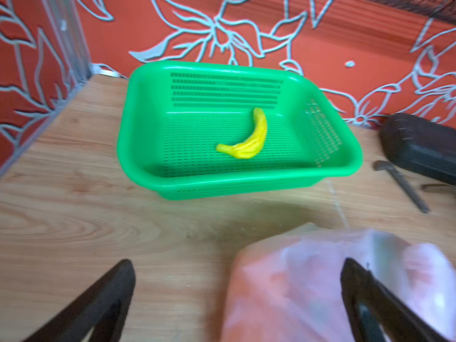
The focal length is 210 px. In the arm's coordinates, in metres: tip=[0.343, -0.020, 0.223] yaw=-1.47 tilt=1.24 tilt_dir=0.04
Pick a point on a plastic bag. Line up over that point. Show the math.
Plastic bag: at (285, 305)
Going straight down, the gripper lands at: (200, 328)
Gap right in the picture ≈ 0.069 m
Gap up in the picture ≈ 0.008 m
Picture right, in the arm's axes = (cos(yaw), sin(yaw)) = (cos(-1.47), sin(-1.47)) = (0.101, -0.995)
Picture up, in the arm's axes = (-sin(yaw), cos(yaw)) = (0.995, 0.101)
Move = gap right × picture right + gap up × picture up = 0.069 × (0.101, -0.995) + 0.008 × (0.995, 0.101) = (0.015, -0.068) m
Target = tip + move = (0.343, -0.020) + (0.015, -0.068) = (0.358, -0.088) m
Distance to move = √(0.015² + (-0.068)²) = 0.070 m
Already lined up (within 0.02 m)? 0.070 ≥ 0.02, so no
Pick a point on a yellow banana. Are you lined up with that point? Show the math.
Yellow banana: at (248, 148)
Going straight down, the gripper lands at: (200, 328)
Gap right in the picture ≈ 0.060 m
Gap up in the picture ≈ 0.246 m
Picture right, in the arm's axes = (cos(yaw), sin(yaw)) = (cos(-1.47), sin(-1.47)) = (0.101, -0.995)
Picture up, in the arm's axes = (-sin(yaw), cos(yaw)) = (0.995, 0.101)
Move = gap right × picture right + gap up × picture up = 0.060 × (0.101, -0.995) + 0.246 × (0.995, 0.101) = (0.251, -0.035) m
Target = tip + move = (0.343, -0.020) + (0.251, -0.035) = (0.594, -0.055) m
Distance to move = √(0.251² + (-0.035)²) = 0.253 m
Lined up (within 0.02 m)? 0.253 ≥ 0.02, so no
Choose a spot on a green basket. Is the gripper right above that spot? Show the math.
Green basket: at (191, 103)
Going straight down, the gripper lands at: (200, 328)
Gap right in the picture ≈ -0.061 m
Gap up in the picture ≈ 0.354 m
Picture right, in the arm's axes = (cos(yaw), sin(yaw)) = (cos(-1.47), sin(-1.47)) = (0.101, -0.995)
Picture up, in the arm's axes = (-sin(yaw), cos(yaw)) = (0.995, 0.101)
Move = gap right × picture right + gap up × picture up = -0.061 × (0.101, -0.995) + 0.354 × (0.995, 0.101) = (0.346, 0.096) m
Target = tip + move = (0.343, -0.020) + (0.346, 0.096) = (0.689, 0.076) m
Distance to move = √(0.346² + 0.096²) = 0.359 m
Lined up (within 0.02 m)? 0.359 ≥ 0.02, so no
